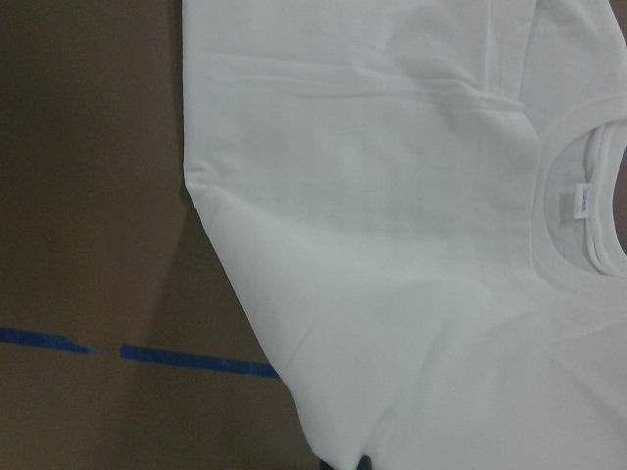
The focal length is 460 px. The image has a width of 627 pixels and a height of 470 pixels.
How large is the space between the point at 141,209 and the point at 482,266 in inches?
10.97

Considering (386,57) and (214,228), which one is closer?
(214,228)

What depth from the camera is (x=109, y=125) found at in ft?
1.069

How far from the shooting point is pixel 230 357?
35.2 cm

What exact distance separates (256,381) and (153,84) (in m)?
0.236

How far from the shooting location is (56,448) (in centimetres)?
32.9

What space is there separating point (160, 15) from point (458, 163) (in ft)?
0.834

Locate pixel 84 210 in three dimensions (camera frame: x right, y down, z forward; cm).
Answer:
(-16.4, -2.0, 32.7)

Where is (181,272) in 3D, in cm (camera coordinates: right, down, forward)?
(-10.0, 2.7, 34.5)

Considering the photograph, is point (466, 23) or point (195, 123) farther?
point (466, 23)

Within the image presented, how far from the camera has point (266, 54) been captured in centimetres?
33.7

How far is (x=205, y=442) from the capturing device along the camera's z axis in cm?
35.1

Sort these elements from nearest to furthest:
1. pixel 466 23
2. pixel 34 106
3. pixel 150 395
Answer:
pixel 34 106 → pixel 150 395 → pixel 466 23

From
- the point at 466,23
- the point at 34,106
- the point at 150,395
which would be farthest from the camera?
the point at 466,23

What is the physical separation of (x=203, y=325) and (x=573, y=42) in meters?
0.392

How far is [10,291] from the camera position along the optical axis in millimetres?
320

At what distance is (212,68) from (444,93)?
7.25 inches

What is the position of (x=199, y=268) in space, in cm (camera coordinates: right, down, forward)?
(-8.7, 2.4, 34.7)

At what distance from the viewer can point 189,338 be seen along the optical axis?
0.347 metres

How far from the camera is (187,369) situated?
1.135 feet

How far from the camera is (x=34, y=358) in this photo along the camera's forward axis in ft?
1.064

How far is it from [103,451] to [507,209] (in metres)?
0.374
